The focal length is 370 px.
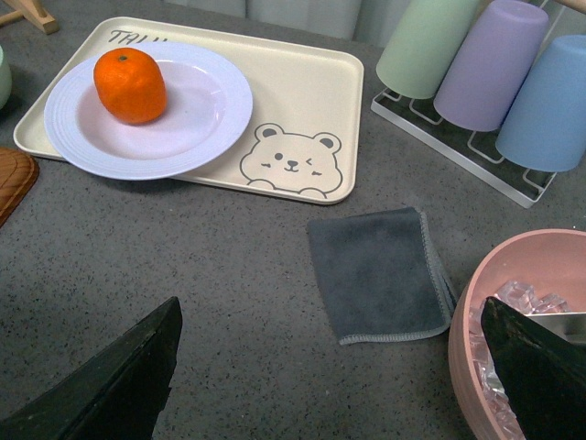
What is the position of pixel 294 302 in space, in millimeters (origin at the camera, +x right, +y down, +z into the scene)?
(1, 70, 325)

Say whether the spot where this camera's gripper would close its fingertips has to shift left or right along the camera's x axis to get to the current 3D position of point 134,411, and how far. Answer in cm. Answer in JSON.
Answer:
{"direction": "left", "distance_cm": 4.2}

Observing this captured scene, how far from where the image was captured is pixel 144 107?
391mm

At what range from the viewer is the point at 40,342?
11.43 inches

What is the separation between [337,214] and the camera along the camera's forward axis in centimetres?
38.1

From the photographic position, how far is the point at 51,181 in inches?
14.76

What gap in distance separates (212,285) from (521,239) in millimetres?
251

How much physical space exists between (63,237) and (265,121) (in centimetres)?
25.1

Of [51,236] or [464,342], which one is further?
[51,236]

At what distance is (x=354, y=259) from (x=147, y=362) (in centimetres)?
27.9

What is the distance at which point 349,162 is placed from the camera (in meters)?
0.416

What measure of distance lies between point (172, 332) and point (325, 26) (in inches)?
22.74

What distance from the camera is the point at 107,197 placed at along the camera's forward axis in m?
0.369

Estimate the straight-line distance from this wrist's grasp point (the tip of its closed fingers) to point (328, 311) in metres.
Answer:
0.228

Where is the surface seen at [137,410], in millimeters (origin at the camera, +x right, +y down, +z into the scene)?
(-34, 40, 78)

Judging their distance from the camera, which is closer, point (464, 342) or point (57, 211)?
point (464, 342)

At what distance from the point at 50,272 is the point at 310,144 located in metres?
0.293

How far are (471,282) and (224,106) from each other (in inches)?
12.62

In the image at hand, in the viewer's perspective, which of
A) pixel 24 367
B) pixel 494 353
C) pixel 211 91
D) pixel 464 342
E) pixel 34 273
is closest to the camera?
pixel 494 353

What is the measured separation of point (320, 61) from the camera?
52.1 centimetres

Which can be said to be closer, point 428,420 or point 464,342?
point 464,342

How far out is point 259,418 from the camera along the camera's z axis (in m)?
0.274

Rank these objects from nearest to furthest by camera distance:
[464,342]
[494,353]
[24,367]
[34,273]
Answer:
[494,353] → [464,342] → [24,367] → [34,273]

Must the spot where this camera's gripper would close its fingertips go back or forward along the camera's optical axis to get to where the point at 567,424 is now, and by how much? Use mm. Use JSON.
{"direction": "back", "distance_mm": 27}

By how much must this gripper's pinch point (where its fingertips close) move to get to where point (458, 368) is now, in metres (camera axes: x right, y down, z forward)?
(0.101, 0.073, 0.138)

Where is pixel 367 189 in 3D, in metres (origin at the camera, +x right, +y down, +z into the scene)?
(0.082, -0.039, 0.402)

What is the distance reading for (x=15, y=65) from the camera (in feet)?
1.544
